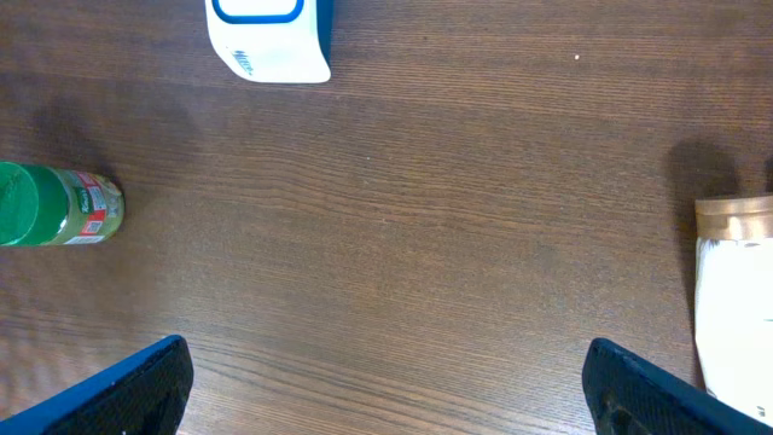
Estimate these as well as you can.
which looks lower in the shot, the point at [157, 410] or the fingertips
The point at [157, 410] is lower in the shot.
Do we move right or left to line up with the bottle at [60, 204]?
From what I can see, left.
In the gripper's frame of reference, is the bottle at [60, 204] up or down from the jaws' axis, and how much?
Move the gripper 2.0 inches down.
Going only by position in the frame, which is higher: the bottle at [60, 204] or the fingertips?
The bottle at [60, 204] is higher in the frame.
